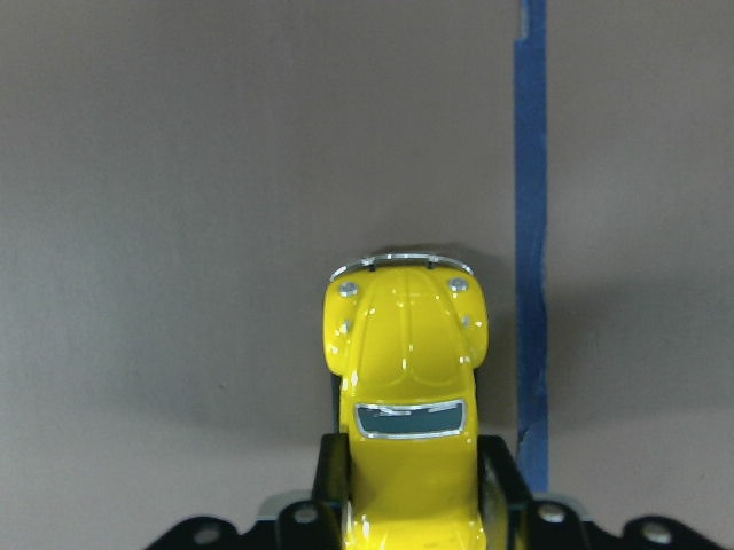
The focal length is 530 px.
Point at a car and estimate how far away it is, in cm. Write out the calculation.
Pixel: (406, 327)
Edges: (337, 401), (475, 401)
Apparent span = 475 - 337 = 138 px
Actual span ≈ 3.8 cm
Depth = focal length * actual span / apparent span = 530 * 3.8 / 138 = 14.6 cm
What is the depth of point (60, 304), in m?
0.167
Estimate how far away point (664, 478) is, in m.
0.180
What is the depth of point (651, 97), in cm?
16.1
